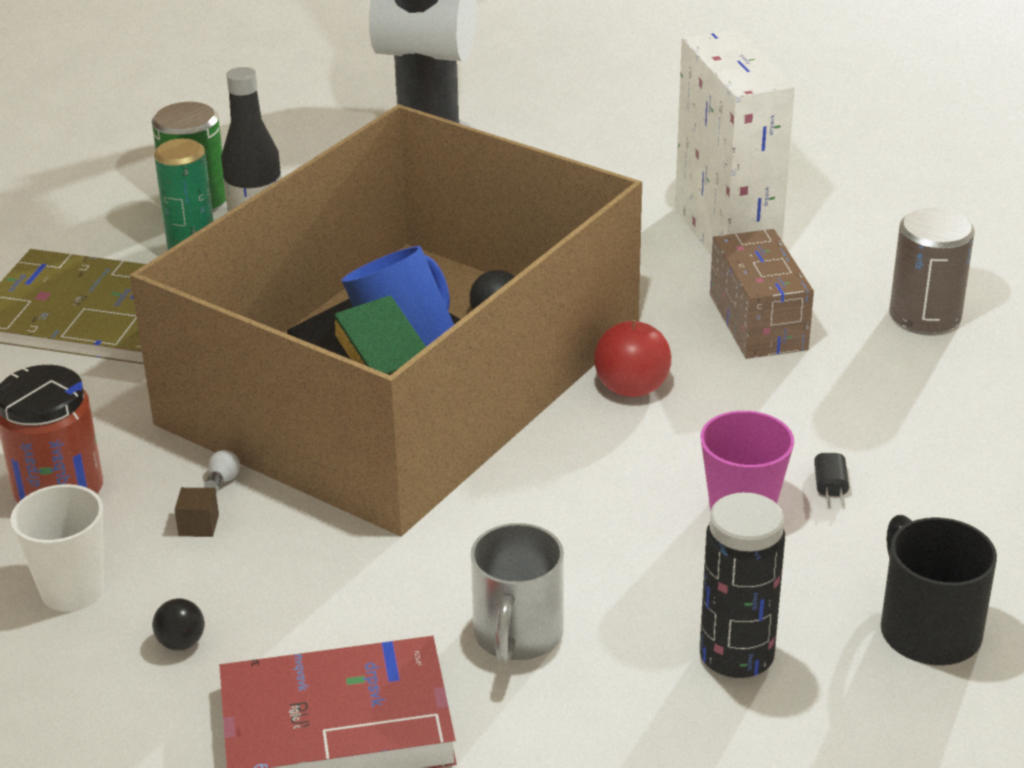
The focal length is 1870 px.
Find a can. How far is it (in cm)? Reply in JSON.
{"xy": [183, 189], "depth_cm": 196.2}
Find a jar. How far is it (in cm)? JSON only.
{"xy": [742, 585], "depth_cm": 143.9}
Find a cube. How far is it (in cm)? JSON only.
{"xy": [196, 512], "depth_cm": 164.2}
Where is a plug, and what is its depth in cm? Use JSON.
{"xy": [831, 474], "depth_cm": 168.5}
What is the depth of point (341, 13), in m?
2.552
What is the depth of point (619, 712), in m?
1.476
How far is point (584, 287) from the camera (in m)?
1.790
